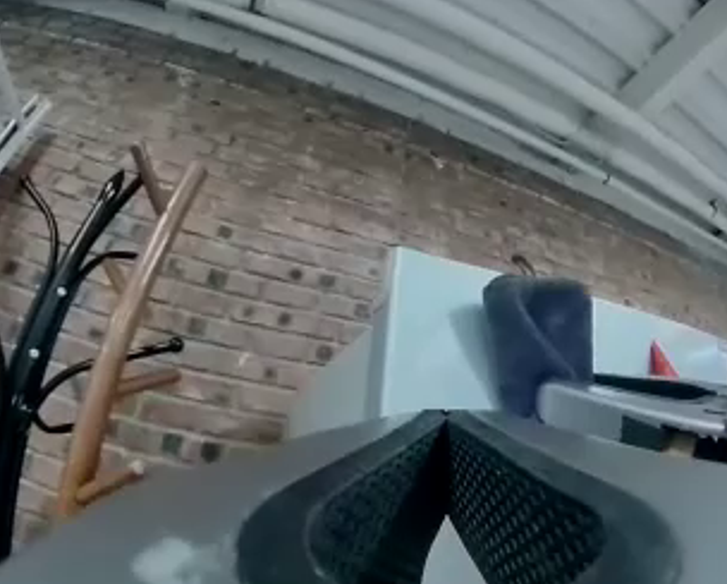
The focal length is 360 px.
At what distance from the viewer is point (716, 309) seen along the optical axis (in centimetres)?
149.8

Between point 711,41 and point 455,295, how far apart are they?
5.362ft

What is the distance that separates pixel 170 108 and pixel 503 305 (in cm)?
111.6

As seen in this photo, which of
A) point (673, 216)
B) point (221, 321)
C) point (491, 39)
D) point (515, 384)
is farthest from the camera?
point (673, 216)

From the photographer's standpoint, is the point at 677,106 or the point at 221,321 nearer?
the point at 221,321

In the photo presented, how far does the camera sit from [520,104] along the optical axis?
3.497 feet

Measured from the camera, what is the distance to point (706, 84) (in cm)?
108.2

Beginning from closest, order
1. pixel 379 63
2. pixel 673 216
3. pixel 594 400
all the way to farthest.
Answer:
pixel 594 400
pixel 379 63
pixel 673 216

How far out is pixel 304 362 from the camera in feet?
2.64

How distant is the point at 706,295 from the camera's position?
1516 mm

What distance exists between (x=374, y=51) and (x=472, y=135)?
537 mm

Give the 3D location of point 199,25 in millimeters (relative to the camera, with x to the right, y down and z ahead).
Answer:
(-645, -936, 1098)

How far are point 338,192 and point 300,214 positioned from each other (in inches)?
5.44

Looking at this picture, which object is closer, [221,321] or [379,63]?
[221,321]

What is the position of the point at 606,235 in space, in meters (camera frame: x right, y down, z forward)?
(1.073, -0.230, 1.369)

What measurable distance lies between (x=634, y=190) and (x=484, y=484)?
6.026 feet

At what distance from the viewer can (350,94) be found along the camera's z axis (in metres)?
1.20

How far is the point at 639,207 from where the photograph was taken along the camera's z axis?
58.61 inches

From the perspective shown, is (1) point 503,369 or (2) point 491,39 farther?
(2) point 491,39

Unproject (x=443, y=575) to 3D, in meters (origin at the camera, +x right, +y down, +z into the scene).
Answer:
(0.033, 0.142, 0.158)

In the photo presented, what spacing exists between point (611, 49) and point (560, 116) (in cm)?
50.0

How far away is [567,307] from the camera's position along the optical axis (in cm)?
18.8

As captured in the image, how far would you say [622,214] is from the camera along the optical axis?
4.955 feet
